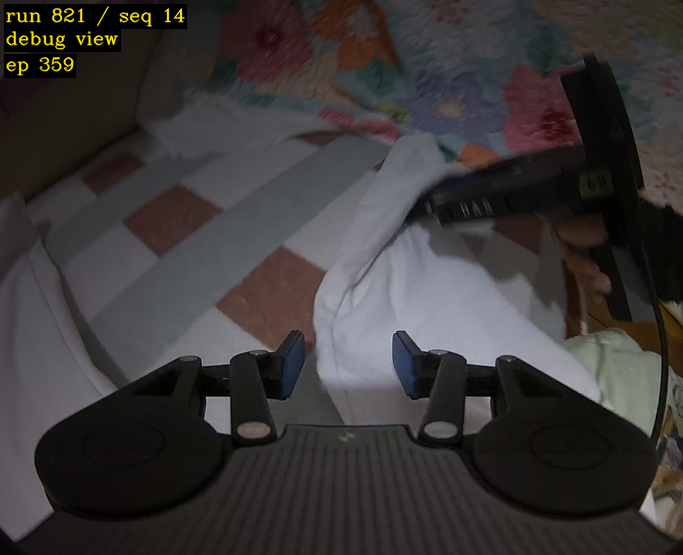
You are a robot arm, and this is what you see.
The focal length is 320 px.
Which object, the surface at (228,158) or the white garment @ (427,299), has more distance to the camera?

surface at (228,158)

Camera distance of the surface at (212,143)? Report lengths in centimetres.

30.5

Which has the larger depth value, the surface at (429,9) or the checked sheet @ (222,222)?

surface at (429,9)

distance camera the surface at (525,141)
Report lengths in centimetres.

33.0

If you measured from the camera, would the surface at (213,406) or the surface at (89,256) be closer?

surface at (213,406)

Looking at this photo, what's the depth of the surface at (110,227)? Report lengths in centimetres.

21.5

